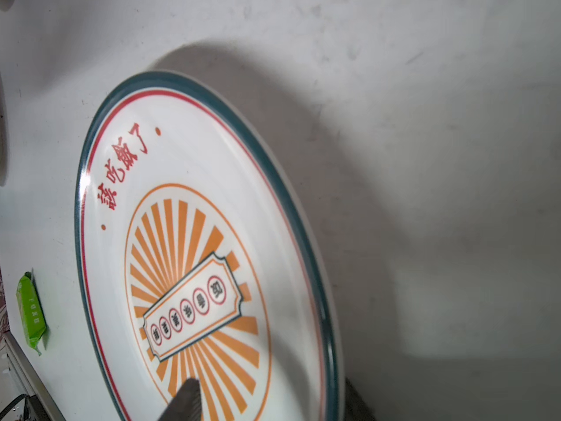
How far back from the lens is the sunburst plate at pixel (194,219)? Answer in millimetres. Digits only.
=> 124
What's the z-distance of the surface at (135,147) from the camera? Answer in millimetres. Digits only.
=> 138
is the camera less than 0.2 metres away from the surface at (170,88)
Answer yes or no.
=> yes
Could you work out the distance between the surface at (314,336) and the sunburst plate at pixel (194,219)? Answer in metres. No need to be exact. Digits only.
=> 0.07
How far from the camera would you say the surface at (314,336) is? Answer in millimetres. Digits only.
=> 79
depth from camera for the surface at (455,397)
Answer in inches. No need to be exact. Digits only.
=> 3
